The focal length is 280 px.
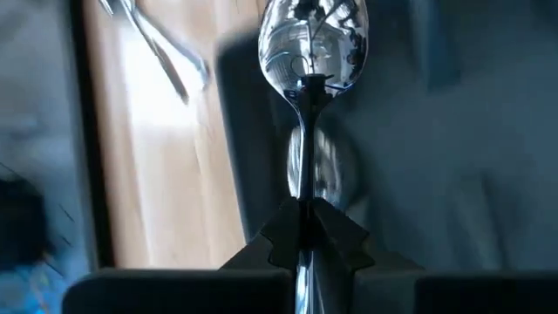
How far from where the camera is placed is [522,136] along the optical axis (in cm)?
14.0

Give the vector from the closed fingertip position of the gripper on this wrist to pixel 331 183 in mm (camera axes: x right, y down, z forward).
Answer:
(21, -4, 68)

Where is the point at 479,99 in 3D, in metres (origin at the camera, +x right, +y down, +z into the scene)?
(0.105, -0.032, 0.148)

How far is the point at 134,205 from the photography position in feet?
0.950

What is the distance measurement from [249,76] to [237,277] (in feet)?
0.596

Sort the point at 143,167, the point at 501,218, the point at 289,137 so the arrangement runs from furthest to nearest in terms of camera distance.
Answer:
the point at 143,167 → the point at 289,137 → the point at 501,218

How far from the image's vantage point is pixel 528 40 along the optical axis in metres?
0.137

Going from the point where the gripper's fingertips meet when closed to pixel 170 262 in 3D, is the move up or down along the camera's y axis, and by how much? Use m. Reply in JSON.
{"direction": "down", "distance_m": 0.079}

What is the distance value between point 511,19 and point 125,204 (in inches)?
13.49

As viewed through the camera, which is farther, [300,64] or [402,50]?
[402,50]

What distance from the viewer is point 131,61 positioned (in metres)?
0.283

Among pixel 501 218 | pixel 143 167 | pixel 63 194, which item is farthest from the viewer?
pixel 63 194

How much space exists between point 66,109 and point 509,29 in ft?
1.311

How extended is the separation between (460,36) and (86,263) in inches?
15.70

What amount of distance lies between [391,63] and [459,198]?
86mm

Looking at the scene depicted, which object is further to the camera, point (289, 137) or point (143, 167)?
point (143, 167)

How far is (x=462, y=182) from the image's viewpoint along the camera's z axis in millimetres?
153

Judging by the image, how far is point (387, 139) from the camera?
17.1cm

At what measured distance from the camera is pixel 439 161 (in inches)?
6.21

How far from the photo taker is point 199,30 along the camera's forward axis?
0.240m

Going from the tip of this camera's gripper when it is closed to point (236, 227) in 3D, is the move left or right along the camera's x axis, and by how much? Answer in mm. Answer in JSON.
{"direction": "left", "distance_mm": 46}

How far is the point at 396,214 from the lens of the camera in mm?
170

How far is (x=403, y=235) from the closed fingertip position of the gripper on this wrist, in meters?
0.090

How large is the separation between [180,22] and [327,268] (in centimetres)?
25.3

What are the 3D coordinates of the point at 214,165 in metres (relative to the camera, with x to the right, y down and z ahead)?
(-0.057, 0.005, 0.238)

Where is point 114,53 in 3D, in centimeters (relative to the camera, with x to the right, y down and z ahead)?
(-17.6, -11.2, 29.5)

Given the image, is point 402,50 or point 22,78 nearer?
point 402,50
